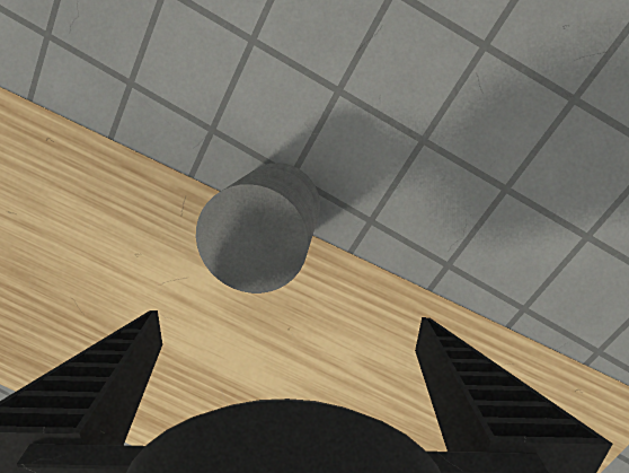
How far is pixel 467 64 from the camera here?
0.639 feet

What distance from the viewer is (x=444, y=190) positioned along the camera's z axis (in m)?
0.215

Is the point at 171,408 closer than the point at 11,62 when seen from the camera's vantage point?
No

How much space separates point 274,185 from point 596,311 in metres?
0.200

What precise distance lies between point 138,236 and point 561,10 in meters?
0.256

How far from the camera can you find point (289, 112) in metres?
0.209

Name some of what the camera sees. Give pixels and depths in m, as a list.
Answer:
- cylinder (259, 228): 0.162 m

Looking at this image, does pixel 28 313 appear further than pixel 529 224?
Yes

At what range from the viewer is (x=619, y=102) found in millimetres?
194

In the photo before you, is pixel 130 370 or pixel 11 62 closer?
pixel 130 370

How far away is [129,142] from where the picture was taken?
22.3 cm

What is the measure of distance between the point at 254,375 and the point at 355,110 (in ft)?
0.599

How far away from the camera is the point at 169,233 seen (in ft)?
0.778

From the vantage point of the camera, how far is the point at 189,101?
21.2 centimetres

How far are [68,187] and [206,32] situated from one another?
12.7 centimetres

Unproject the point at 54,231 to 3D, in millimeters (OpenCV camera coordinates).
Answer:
(-168, -3, 244)

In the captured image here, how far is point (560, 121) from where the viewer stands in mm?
199

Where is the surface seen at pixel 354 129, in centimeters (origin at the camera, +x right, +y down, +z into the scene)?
(2.1, -5.8, 20.9)
